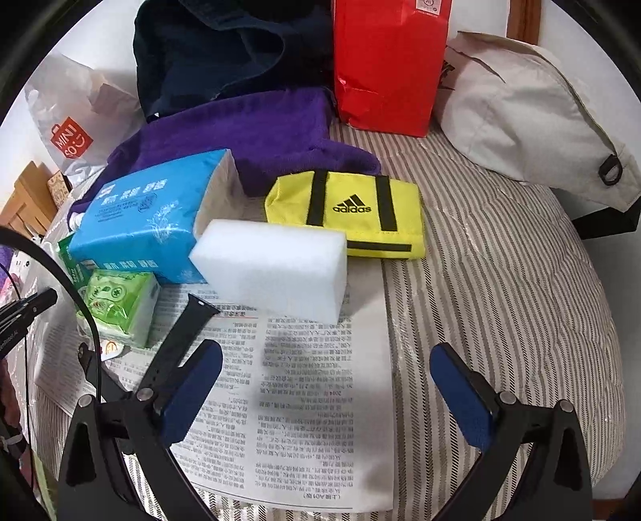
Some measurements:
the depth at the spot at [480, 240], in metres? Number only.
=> 0.178
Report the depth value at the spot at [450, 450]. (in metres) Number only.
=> 0.102
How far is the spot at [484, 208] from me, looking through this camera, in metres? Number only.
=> 0.198
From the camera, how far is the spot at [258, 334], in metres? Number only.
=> 0.145
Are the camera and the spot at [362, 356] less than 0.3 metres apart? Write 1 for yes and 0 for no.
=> 1
